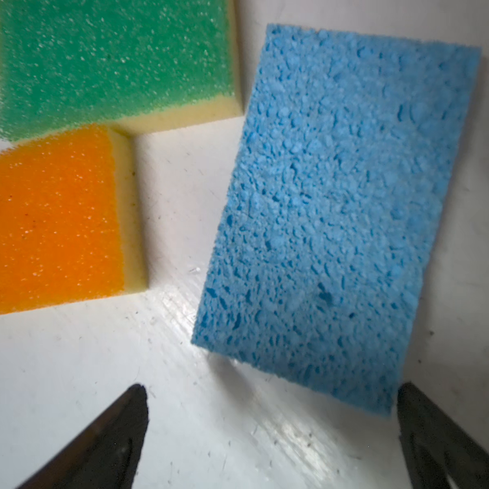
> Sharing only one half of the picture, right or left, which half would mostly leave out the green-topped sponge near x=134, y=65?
right
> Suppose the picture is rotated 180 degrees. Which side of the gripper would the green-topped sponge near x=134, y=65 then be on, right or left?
right
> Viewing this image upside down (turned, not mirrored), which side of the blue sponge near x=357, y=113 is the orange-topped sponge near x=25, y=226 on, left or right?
right
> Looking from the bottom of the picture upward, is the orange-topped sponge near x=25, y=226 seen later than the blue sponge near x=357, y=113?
no
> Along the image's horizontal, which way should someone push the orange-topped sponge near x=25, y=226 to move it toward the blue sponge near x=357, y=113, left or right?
right
